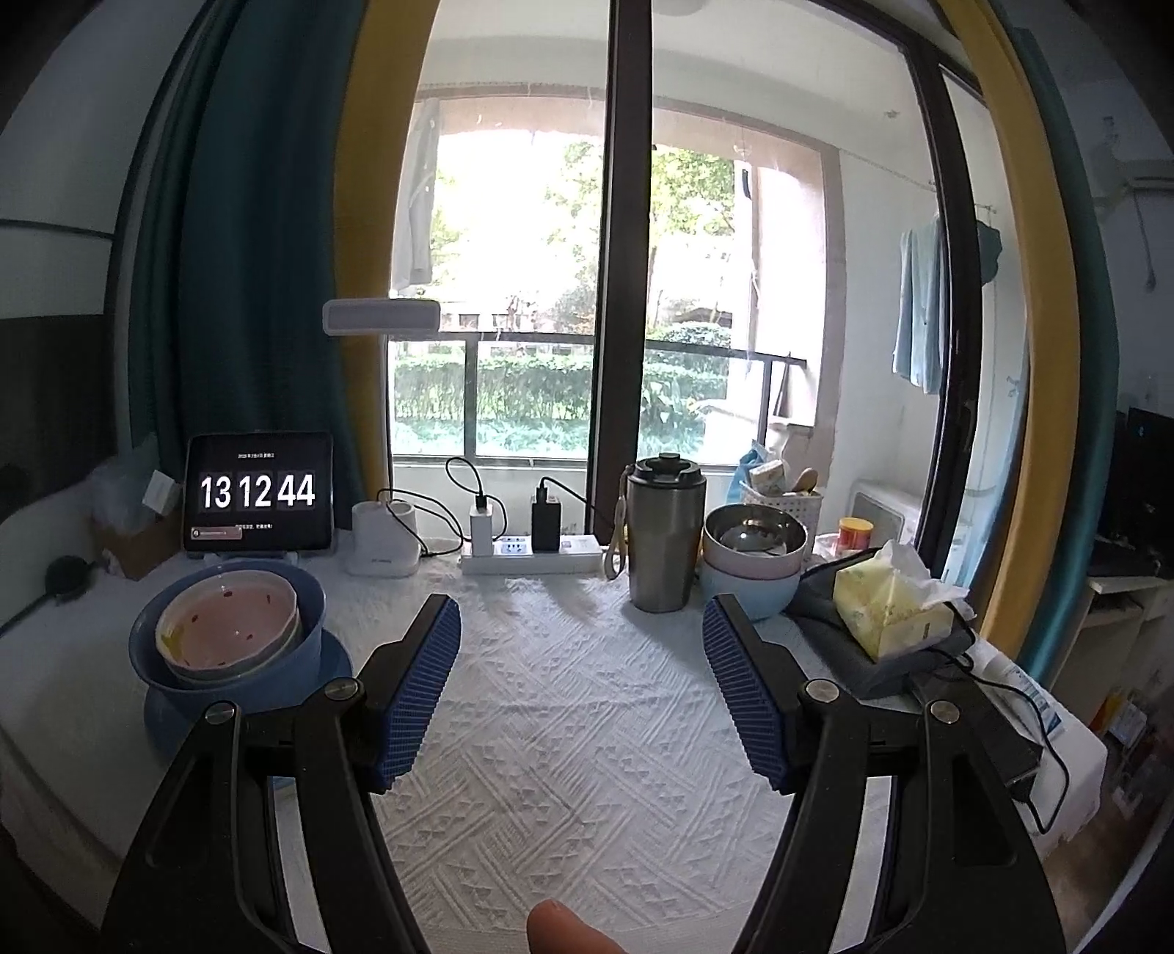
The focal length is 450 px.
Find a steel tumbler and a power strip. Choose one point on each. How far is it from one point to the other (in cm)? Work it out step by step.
Steel tumbler: at (665, 540), depth ≈ 47.1 cm
Power strip: at (533, 562), depth ≈ 57.7 cm
Gap in the image plane ≈ 15.8 cm
Depth gap = 57.7 - 47.1 = 10.6 cm
Straight-line distance = √(gap in the image plane² + depth gap²) = √(15.8² + 10.6²) = 19.0 cm
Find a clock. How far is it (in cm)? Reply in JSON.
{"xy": [259, 492], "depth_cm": 52.3}
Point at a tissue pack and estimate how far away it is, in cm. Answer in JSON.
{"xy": [892, 606], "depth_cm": 33.9}
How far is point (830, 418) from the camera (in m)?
2.135
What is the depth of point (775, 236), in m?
1.920
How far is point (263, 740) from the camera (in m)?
0.057
